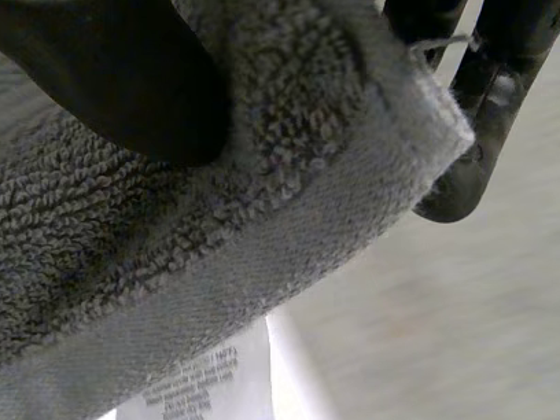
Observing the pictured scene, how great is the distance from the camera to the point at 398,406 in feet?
1.928

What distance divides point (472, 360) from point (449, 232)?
134mm

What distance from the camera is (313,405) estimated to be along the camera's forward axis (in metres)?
0.590

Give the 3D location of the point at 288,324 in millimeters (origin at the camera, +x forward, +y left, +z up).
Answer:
(624, -10, -133)

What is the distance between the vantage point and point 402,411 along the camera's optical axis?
0.587 m

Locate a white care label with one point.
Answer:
[198,413]

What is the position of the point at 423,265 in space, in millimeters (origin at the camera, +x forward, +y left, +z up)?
(560, -148, -58)

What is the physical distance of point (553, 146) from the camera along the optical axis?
50.2cm

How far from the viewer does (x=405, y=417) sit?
0.586m

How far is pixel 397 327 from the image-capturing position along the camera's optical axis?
1.897ft

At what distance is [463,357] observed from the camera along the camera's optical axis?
1.821 ft

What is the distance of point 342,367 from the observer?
60.8 centimetres

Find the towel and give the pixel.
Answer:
(74, 255)

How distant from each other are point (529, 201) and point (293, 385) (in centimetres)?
30.3
